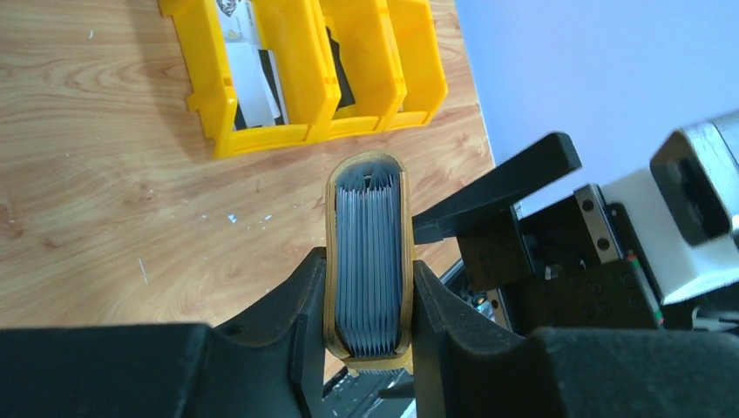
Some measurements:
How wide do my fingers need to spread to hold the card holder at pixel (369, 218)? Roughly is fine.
28 millimetres.
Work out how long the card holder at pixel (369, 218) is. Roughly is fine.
73 millimetres.
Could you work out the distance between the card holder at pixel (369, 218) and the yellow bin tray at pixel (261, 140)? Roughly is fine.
278 millimetres.
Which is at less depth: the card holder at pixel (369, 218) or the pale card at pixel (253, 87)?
The card holder.
